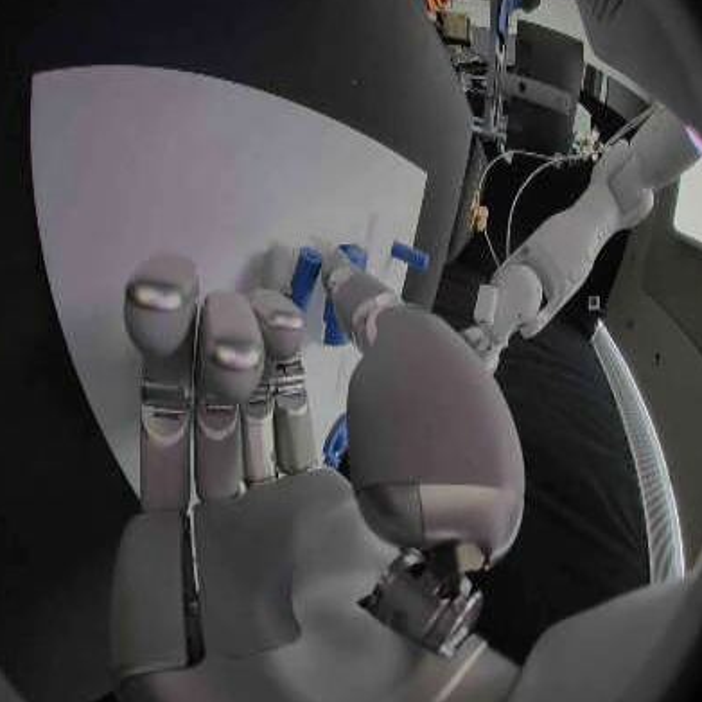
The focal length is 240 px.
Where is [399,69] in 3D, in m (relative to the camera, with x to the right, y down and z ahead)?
(0.057, -0.217, 0.172)

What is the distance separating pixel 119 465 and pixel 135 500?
0.098 ft

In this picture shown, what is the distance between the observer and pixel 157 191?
67mm

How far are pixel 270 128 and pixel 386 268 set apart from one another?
0.214 metres

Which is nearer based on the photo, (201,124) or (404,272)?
(201,124)

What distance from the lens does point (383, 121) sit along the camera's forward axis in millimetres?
185

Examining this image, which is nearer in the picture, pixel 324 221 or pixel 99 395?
pixel 99 395

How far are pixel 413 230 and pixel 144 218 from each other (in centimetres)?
33.2

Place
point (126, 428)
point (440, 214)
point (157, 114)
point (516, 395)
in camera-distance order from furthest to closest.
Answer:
point (516, 395), point (440, 214), point (126, 428), point (157, 114)

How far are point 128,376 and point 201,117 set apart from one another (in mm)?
102

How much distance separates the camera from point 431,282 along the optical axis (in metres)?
0.610

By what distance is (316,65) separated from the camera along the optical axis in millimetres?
105

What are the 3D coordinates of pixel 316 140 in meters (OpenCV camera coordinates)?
(-0.018, -0.106, 0.128)

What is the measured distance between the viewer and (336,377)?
0.938 ft

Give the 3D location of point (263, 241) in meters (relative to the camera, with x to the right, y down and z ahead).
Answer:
(-0.050, -0.050, 0.126)

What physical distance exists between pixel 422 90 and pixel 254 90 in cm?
24.9

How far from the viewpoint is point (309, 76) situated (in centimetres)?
10.6

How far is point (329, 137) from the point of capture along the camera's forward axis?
0.444 feet

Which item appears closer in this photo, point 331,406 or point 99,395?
point 99,395

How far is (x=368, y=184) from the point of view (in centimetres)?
19.4

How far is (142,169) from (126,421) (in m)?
0.099

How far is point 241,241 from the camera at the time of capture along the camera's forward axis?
114mm

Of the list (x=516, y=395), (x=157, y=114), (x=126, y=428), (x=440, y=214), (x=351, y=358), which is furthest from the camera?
(x=516, y=395)
